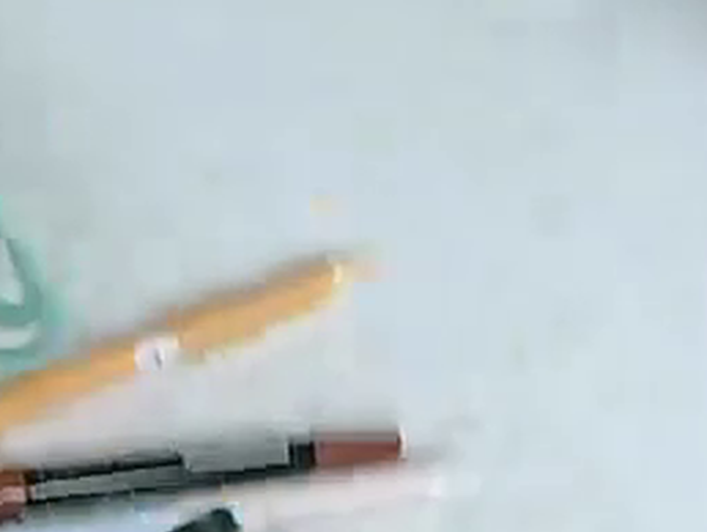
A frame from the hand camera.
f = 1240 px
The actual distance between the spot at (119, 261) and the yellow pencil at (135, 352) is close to 29 millimetres.
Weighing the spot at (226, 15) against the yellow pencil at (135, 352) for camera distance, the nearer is the yellow pencil at (135, 352).
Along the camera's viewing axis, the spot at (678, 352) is 391 millimetres out.
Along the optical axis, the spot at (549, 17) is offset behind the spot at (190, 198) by 67 millimetres.
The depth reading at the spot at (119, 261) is 350 millimetres.
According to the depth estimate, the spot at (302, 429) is 344 millimetres from the camera.
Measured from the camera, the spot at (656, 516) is 365 millimetres away.
